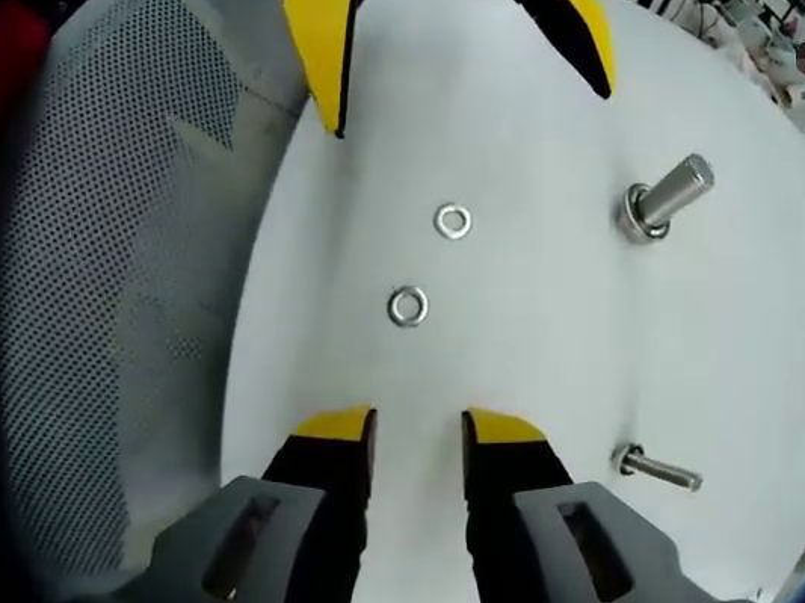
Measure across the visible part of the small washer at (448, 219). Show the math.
True size ≈ 1.9 cm
Endpoints: (436, 213), (468, 229)
Size in pixels = √((468 - 436)² + (229 - 213)²) = 36 px
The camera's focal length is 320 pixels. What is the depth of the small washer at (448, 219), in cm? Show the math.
Distance from the camera = focal length × true size / size in pixels = 320 × 1.9 / 36 = 16.9 cm
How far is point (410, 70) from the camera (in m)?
0.194
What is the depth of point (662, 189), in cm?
12.1
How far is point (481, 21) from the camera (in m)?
0.212
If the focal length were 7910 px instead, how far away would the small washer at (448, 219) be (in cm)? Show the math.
Distance from the camera = focal length × true size / size in pixels = 7910 × 1.9 / 36 = 417.5 cm
